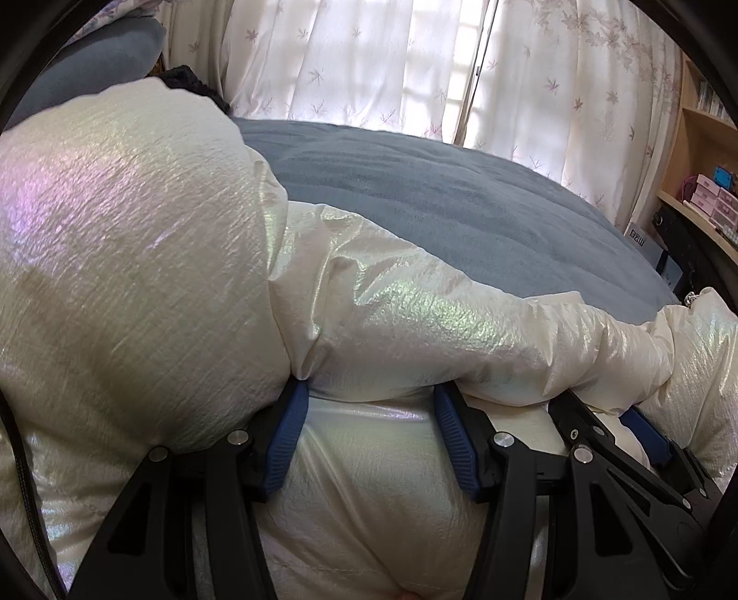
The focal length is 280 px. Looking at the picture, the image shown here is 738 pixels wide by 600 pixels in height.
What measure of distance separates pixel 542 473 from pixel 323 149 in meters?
0.583

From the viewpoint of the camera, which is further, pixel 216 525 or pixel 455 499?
pixel 455 499

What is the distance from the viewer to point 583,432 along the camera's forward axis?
0.085 meters

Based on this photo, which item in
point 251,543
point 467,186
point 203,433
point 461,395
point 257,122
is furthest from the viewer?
point 257,122

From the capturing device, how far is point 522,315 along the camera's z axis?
9.9 centimetres

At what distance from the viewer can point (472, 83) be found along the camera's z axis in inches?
29.76

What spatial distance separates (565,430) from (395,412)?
0.256ft

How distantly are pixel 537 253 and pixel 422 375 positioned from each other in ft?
1.074

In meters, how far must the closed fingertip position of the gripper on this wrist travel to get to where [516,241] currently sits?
0.315

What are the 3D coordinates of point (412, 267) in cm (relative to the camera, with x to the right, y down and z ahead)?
(1.6, -1.7, 10.0)

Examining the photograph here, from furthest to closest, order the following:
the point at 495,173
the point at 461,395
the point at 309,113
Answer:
the point at 309,113 > the point at 495,173 > the point at 461,395

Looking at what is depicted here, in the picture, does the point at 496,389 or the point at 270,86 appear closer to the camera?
the point at 496,389

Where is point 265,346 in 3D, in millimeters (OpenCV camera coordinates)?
(-32, 10, 85)

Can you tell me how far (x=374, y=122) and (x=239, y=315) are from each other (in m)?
1.122

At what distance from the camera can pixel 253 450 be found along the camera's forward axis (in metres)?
0.069

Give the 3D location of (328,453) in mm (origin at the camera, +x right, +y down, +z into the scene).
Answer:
(-13, 45, 84)

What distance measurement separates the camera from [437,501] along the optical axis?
74 mm

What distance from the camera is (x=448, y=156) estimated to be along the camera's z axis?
660 millimetres

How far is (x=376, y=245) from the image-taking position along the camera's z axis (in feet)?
0.340

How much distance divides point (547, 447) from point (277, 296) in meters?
0.119

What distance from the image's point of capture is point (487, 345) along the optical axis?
8.9 cm

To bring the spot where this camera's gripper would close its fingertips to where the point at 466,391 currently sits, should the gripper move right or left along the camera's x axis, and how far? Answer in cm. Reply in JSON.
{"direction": "right", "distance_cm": 3.8}

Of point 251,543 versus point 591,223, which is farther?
point 591,223

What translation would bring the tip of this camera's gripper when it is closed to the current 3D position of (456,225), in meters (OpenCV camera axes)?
(0.109, -0.144, 0.199)

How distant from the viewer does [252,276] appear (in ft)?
0.258

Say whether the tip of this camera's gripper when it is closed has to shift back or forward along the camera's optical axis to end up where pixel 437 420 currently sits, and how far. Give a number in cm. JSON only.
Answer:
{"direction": "back", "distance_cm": 3.2}

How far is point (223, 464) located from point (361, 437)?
0.047 metres
